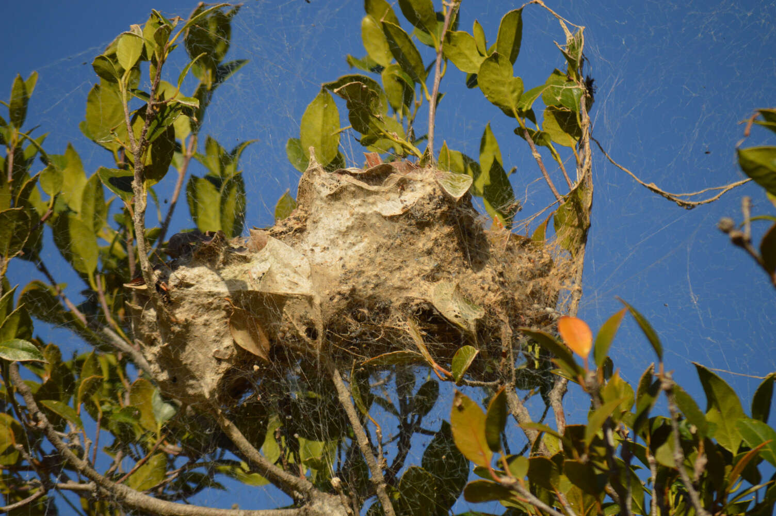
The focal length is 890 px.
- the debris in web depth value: 55.3cm
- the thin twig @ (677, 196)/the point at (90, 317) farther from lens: the point at (90, 317)
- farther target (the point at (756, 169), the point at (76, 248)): the point at (76, 248)
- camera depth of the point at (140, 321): 54.0cm
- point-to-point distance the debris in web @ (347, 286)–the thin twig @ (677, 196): 20.2cm
